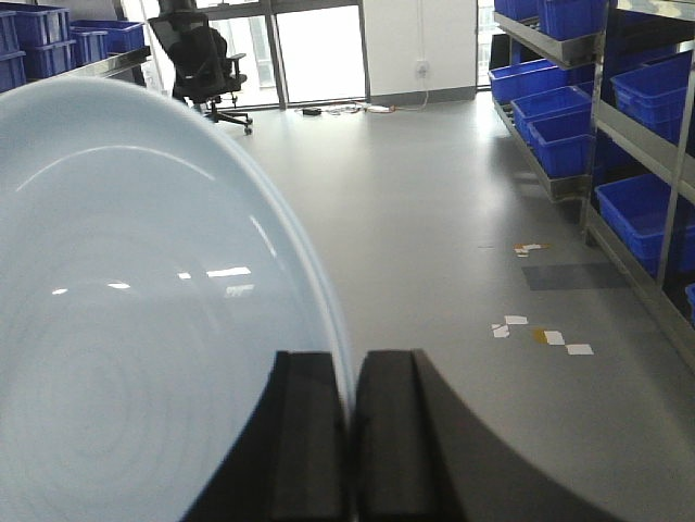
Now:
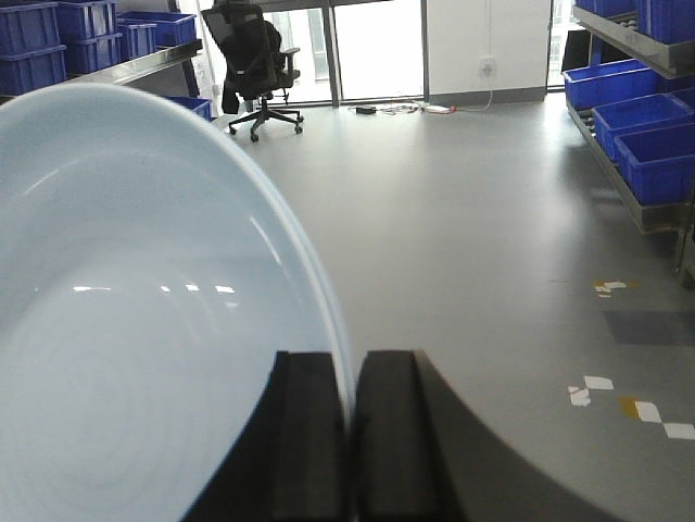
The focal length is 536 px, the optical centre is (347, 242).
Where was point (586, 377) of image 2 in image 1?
[506, 317]
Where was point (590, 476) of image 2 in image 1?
[508, 387]
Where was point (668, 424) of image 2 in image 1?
[570, 345]
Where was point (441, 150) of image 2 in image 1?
[383, 145]
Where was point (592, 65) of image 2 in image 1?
[512, 65]
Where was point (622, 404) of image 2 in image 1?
[534, 333]
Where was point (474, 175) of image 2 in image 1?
[412, 165]
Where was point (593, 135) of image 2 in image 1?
[513, 125]
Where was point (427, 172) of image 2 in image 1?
[371, 164]
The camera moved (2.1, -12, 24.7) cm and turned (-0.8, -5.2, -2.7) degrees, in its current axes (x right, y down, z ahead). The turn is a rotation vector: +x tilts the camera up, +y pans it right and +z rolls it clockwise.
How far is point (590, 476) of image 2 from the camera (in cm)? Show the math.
Same point in image 1: (508, 387)
Lens distortion: small
Without the rotation = (508, 387) rotated by (0.8, 5.2, 2.7) degrees = (555, 392)
Parallax in y = 392 - 476 = -84 px
Pixels from centre = 392 - 242 = 150 px
Depth = (focal length * move down - pixels from centre * move ahead) / parallax = (536 * (-12) - 150 * 24.7) / (-84) = (-6432 - 3705) / (-84) = -10137 / (-84) = 120.7 cm
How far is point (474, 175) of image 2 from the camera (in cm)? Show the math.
Same point in image 1: (412, 165)
Lens distortion: small
Without the rotation = (412, 165) rotated by (0.8, 5.2, 2.7) degrees = (466, 160)
Parallax in y = 160 - 175 = -15 px
Pixels from centre = 160 - 242 = -82 px
Depth = (focal length * move down - pixels from centre * move ahead) / parallax = (536 * (-12) - (-82) * 24.7) / (-15) = (-6432 - (-2025.4)) / (-15) = -4406.6 / (-15) = 293.8 cm
